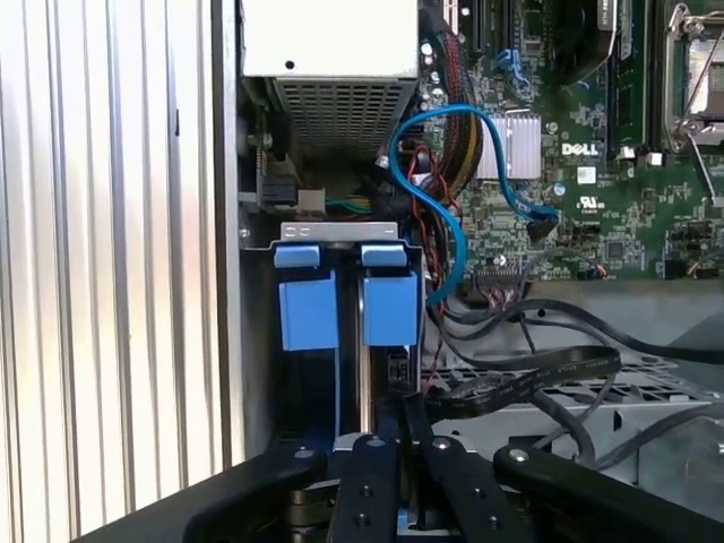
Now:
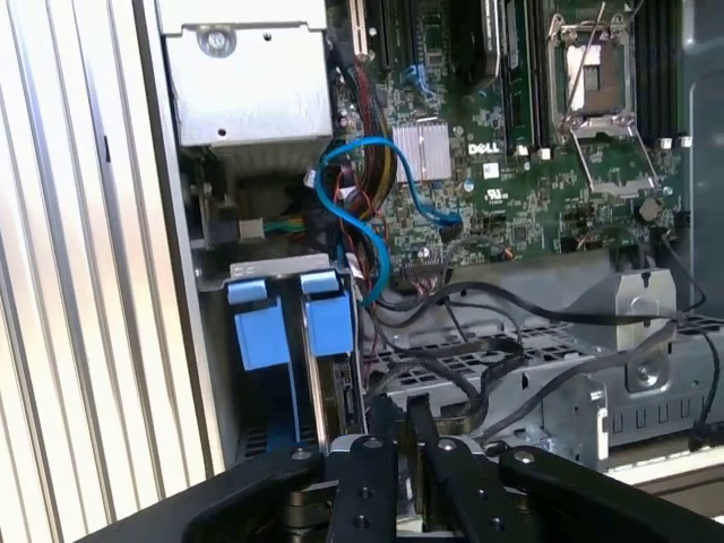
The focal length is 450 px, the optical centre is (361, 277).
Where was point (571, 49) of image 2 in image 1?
[696, 43]
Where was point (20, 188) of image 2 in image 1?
[89, 153]
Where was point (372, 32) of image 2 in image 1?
[465, 12]
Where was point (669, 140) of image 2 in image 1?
out of view
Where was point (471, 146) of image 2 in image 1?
[565, 146]
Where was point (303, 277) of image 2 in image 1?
[365, 247]
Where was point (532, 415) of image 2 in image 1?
[622, 467]
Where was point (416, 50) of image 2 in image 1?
[512, 35]
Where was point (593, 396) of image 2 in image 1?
[720, 448]
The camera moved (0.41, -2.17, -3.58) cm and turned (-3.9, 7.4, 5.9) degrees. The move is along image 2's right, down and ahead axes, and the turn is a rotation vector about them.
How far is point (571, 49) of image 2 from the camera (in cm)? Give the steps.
In image 1: (696, 43)
Lens distortion: small
Without the rotation = (696, 43) rotated by (3.9, -7.4, -5.9) degrees = (599, -6)
Parallax in y = -6 − 49 = -55 px
Pixels from centre = -6 − 277 = -283 px
Depth = (focal length × move down − pixels from centre × move ahead) ÷ parallax = (450 × (-2.17) − (-283) × (-3.58)) ÷ (-55) = (-976.5 − 1013.14) ÷ (-55) = -1989.64 ÷ (-55) = 36.2 cm
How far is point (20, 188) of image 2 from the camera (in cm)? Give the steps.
In image 1: (89, 153)
Lens distortion: small
Without the rotation = (89, 153) rotated by (3.9, -7.4, -5.9) degrees = (-19, 141)
Parallax in y = 141 − 188 = -47 px
Pixels from centre = 141 − 277 = -136 px
Depth = (focal length × move down − pixels from centre × move ahead) ÷ parallax = (450 × (-2.17) − (-136) × (-3.58)) ÷ (-47) = (-976.5 − 486.88) ÷ (-47) = -1463.38 ÷ (-47) = 31.1 cm
